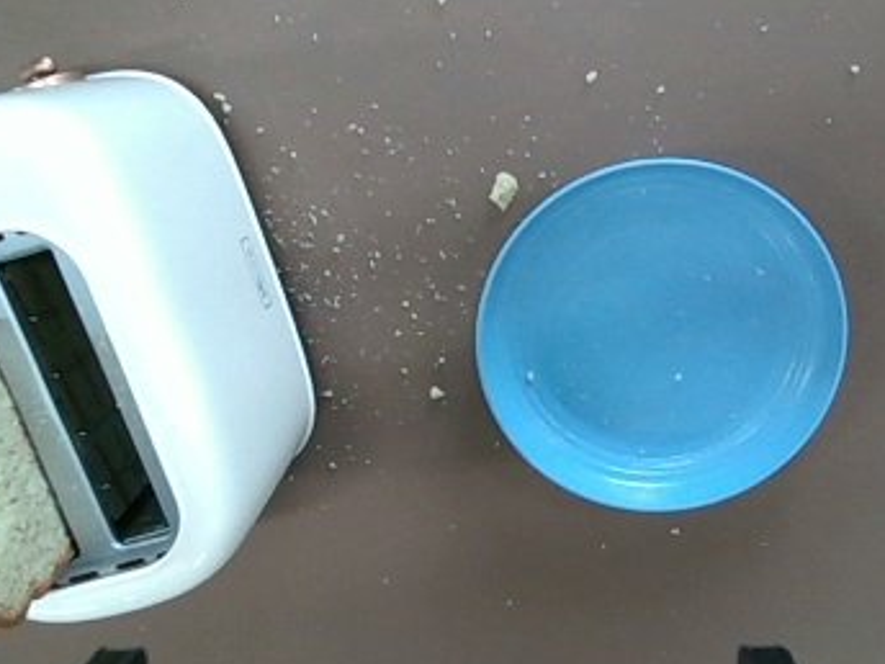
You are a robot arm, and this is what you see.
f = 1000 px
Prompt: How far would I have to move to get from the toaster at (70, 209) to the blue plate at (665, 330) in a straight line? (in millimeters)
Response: 309 mm

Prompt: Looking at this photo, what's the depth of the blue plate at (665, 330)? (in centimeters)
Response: 54.9 cm

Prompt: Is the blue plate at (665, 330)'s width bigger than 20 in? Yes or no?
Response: no

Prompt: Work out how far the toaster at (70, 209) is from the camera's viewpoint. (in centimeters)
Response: 37.9 cm

